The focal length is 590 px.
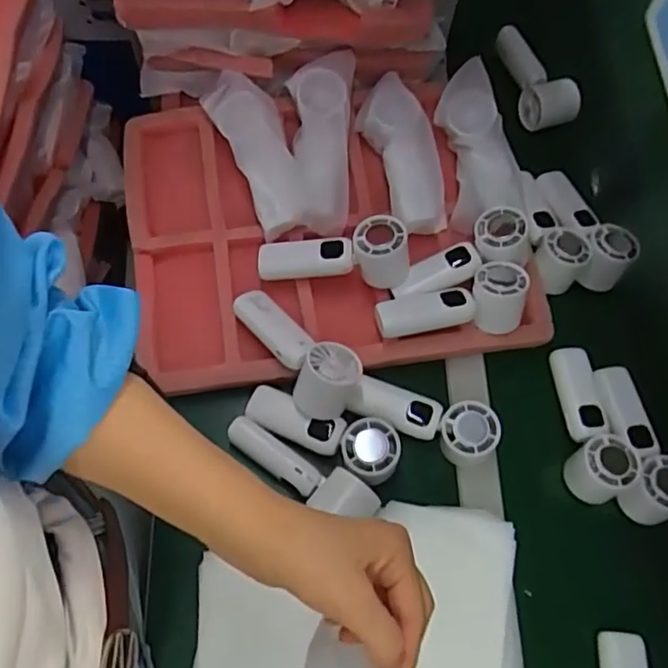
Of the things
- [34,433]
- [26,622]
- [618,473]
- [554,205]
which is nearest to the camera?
[26,622]

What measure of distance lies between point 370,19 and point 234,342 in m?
0.372

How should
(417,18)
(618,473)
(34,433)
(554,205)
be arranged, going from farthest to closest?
1. (554,205)
2. (417,18)
3. (618,473)
4. (34,433)

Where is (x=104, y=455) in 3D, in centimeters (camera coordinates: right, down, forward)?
(-12.6, 6.7, 32.6)

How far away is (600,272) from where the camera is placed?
0.658 meters

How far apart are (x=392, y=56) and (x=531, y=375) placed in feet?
1.297

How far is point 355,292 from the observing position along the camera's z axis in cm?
63.2

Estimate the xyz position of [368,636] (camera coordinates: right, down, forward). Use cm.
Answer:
(1.7, 15.4, 30.2)

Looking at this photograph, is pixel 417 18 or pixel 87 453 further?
pixel 417 18

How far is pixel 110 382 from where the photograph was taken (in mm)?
321

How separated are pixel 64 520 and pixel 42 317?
156 mm

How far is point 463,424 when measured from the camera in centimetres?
56.3

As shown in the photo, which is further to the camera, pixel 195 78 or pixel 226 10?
pixel 195 78

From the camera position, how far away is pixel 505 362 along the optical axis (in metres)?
0.660

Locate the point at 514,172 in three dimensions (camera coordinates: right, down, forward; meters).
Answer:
(0.204, -0.182, 0.670)

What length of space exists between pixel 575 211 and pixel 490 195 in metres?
0.124

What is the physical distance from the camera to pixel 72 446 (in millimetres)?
317

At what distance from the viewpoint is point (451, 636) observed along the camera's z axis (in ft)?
1.771

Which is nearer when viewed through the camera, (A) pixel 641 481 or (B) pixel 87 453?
(B) pixel 87 453

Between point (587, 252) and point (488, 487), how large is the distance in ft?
0.916

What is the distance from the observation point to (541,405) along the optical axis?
0.650 meters

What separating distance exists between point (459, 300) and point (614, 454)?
0.679ft

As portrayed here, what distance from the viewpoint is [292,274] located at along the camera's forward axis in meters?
0.617
